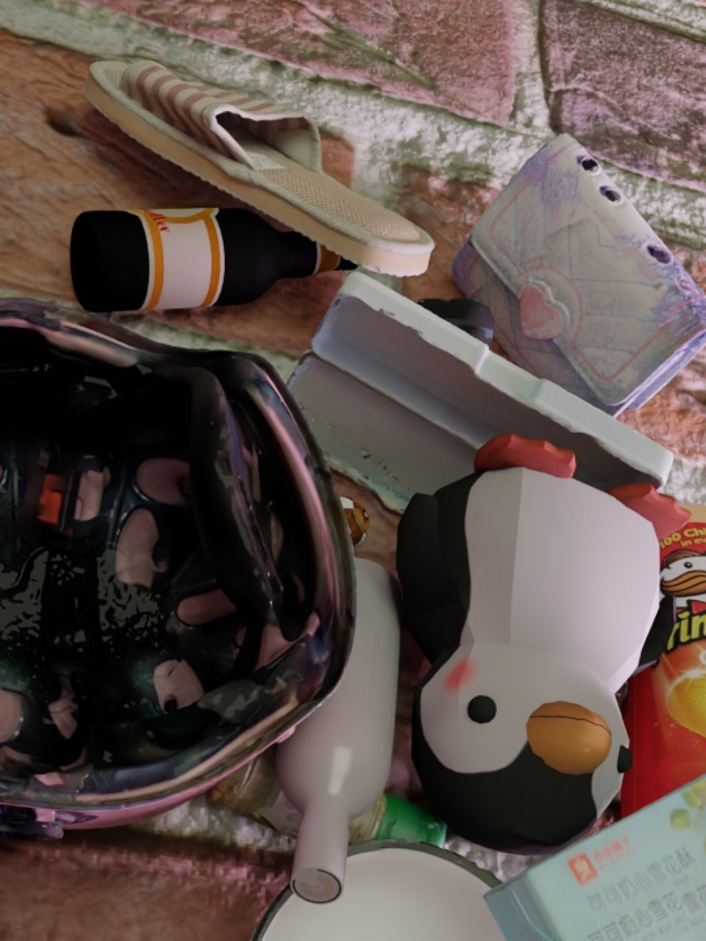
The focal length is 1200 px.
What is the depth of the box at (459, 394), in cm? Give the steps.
Endpoints: (335, 294), (661, 484)
True span ≈ 21.0 cm
Span in the image = √((661 - 335)² + (484 - 294)²) = 377 px
Distance = focal length × true span / span in the image = 1200 × 21.0 / 377 = 66.8 cm
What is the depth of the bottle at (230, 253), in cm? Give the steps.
Endpoints: (70, 272), (357, 266)
True span ≈ 17.6 cm
Span in the image = √((357 - 70)² + (272 - 266)²) = 287 px
Distance = focal length × true span / span in the image = 1200 × 17.6 / 287 = 73.6 cm
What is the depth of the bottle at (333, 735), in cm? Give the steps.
Endpoints: (366, 559), (314, 902)
True span ≈ 16.2 cm
Span in the image = √((366 - 314)² + (902 - 559)²) = 347 px
Distance = focal length × true span / span in the image = 1200 × 16.2 / 347 = 56.0 cm
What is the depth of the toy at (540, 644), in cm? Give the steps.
Endpoints: (540, 440), (540, 854)
True span ≈ 20.9 cm
Span in the image = 854 - 440 = 414 px
Distance = focal length × true span / span in the image = 1200 × 20.9 / 414 = 60.6 cm
